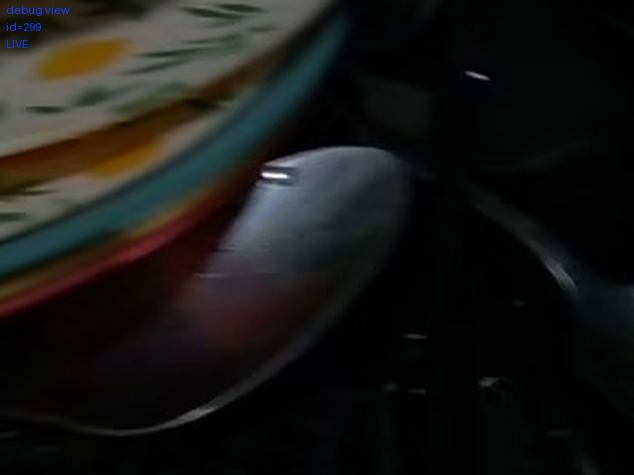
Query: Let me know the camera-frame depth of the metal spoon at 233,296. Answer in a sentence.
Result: In this image, the depth of the metal spoon at 233,296 is roughly 14.3 cm.
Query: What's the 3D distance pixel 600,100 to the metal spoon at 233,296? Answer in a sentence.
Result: The metal spoon at 233,296 lies at a distance from pixel 600,100 of about 11.0 cm.
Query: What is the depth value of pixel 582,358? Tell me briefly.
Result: Along the camera's viewing axis, pixel 582,358 is 13.7 cm out.
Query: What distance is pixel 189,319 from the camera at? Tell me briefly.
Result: Measured from the camera, pixel 189,319 is 14.1 cm away.
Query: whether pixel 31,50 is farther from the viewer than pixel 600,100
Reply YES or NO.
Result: NO
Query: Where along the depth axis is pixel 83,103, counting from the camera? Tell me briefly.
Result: Along the camera's viewing axis, pixel 83,103 is 15.6 cm out.
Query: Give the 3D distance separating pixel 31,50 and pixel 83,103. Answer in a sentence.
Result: Taking depth into account, pixel 31,50 and pixel 83,103 are 2.8 cm apart.
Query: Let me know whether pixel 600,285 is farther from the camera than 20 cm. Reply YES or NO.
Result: NO
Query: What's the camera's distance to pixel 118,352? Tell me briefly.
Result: The image puts pixel 118,352 at a depth of 13.8 cm.
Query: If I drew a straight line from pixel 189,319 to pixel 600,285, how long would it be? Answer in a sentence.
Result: In the real scene, pixel 189,319 and pixel 600,285 are separated by 7.0 cm, point to point.
